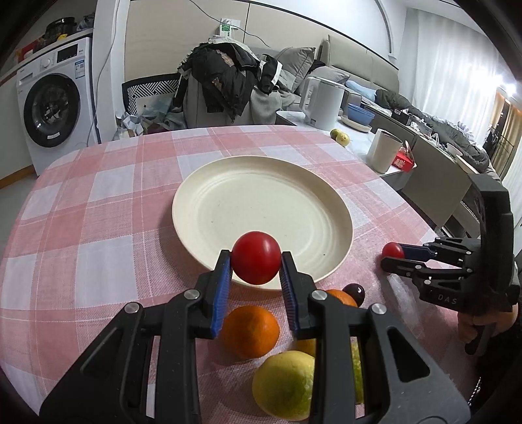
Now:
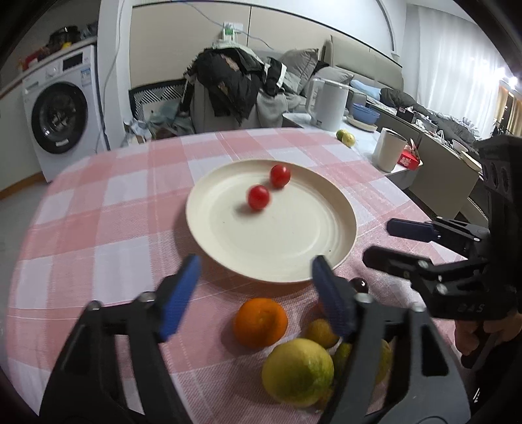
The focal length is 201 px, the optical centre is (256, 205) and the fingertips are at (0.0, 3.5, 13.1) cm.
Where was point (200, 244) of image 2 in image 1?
[186, 245]
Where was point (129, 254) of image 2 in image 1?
[113, 254]
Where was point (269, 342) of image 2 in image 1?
[260, 353]
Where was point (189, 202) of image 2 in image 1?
[176, 199]
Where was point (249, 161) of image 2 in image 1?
[241, 157]
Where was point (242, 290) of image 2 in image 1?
[230, 295]
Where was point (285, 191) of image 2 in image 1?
[278, 190]
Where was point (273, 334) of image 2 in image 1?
[263, 344]
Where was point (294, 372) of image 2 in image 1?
[286, 385]
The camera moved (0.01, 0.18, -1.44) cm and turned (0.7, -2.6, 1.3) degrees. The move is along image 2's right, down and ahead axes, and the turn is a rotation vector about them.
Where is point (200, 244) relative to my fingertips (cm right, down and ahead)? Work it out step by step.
In image 1: (186, 245)
Lens distortion: small
With the camera's turn undone = (186, 245) rotated by (-0.7, 2.6, -1.3) degrees = (197, 248)
Parallax in y = 248 - 244 = 4 px, too small to triangulate
Estimated depth ~ 19.6 cm
Right of the camera ~ -5.6 cm
Down from the camera ~ 4.0 cm
Offset = (right, down, depth) - fingertips = (-5.6, 4.0, 19.6) - (0.0, 3.5, 13.1) = (-5.6, 0.5, 6.5) cm
Is that point where the fingertips would close? no
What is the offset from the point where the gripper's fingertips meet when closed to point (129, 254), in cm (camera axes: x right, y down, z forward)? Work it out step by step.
In image 1: (113, 254)
Lens distortion: too large to triangulate
Estimated depth ~ 20.5 cm
Right of the camera ~ -15.4 cm
Down from the camera ~ 6.0 cm
Offset = (right, down, depth) - fingertips = (-15.4, 6.0, 20.5) - (0.0, 3.5, 13.1) = (-15.4, 2.5, 7.4) cm
Is that point where the fingertips would close? no
